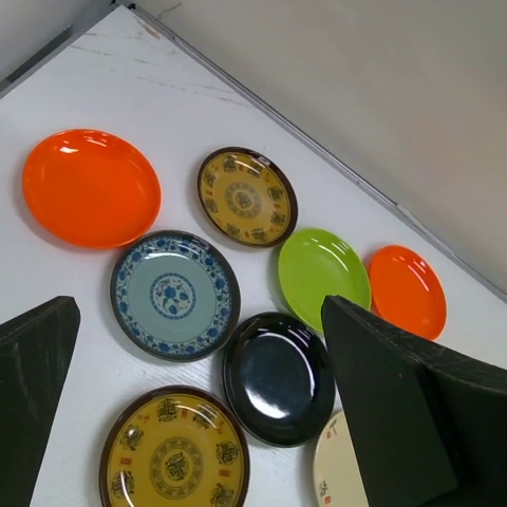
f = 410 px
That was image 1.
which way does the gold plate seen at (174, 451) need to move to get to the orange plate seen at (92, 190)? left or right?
left
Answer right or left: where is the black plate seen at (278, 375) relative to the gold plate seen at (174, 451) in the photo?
right
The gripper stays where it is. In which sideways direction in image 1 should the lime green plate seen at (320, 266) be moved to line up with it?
left
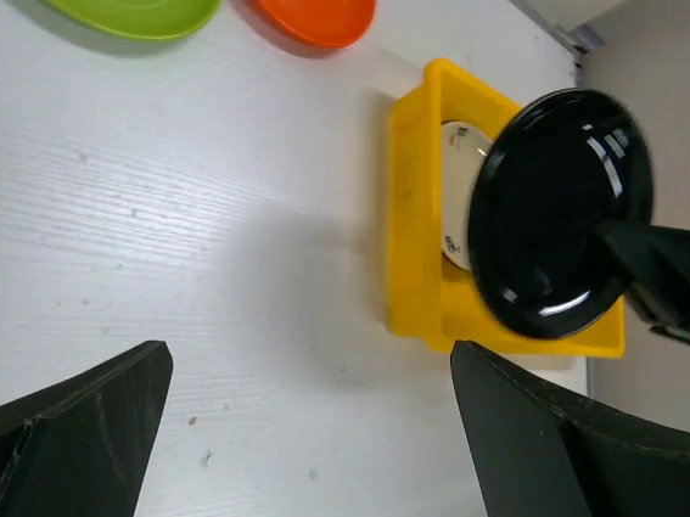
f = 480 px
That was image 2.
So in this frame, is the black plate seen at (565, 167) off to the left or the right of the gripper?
right
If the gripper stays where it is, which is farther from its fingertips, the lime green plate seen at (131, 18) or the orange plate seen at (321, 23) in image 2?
the orange plate
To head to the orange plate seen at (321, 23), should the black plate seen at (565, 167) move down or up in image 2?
up
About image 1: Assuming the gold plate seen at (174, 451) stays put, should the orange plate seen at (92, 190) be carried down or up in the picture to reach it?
down
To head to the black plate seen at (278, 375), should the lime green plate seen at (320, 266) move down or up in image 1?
down
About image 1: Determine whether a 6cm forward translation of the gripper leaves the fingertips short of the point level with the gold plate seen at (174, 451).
no
